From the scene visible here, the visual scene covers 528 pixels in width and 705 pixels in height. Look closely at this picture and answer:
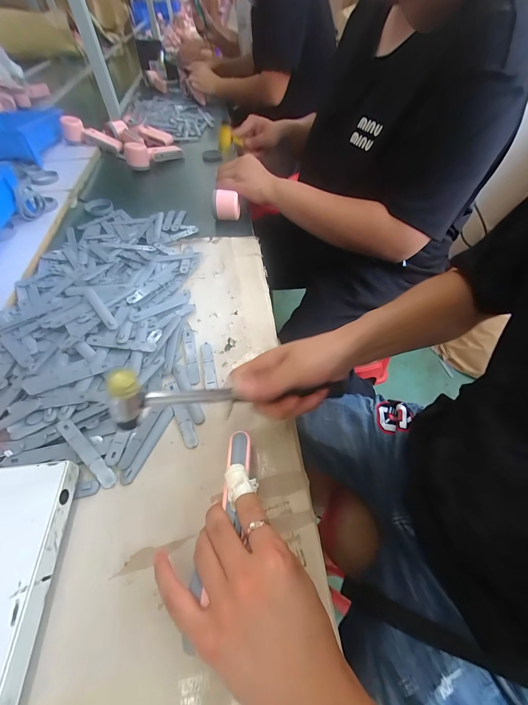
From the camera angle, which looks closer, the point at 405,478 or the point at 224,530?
the point at 224,530

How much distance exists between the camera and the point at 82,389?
347 millimetres

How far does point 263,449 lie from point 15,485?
0.800 feet

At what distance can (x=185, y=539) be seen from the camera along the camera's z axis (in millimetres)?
281

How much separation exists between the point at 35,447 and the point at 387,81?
78.7 cm

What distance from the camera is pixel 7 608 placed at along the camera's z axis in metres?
0.22

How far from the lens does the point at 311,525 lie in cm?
28.8

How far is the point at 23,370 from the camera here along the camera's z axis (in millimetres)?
360

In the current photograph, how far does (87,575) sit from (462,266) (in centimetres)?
53.2

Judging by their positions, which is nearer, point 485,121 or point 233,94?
point 485,121

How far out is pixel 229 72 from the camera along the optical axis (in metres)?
1.10

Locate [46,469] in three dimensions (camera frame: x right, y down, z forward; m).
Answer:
(-0.216, 0.116, 0.284)

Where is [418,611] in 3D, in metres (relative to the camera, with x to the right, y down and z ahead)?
(0.191, 0.319, 0.353)

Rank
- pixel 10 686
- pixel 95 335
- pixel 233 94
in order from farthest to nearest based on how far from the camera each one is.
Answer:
pixel 233 94 → pixel 95 335 → pixel 10 686

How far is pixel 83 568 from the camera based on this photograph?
0.872ft

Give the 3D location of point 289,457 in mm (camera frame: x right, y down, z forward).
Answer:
(29, 120, 328)

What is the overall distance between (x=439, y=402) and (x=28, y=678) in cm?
56.3

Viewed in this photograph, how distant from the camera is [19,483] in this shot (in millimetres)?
274

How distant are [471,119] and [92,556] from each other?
0.74 metres

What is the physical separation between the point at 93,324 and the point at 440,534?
0.52 metres

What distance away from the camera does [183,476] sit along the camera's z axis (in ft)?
1.02

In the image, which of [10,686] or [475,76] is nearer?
[10,686]

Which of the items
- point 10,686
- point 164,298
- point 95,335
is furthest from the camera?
point 164,298
